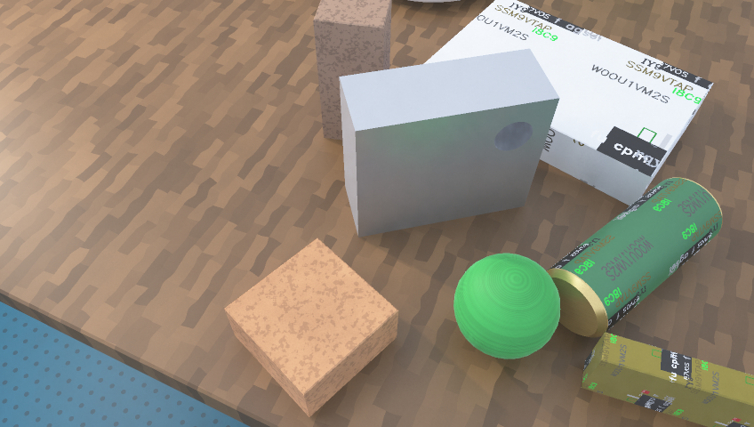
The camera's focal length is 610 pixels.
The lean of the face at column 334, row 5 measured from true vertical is 90°.
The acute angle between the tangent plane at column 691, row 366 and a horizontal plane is 0°.
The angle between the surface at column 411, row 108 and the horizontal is 0°.
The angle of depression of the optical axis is 53°.
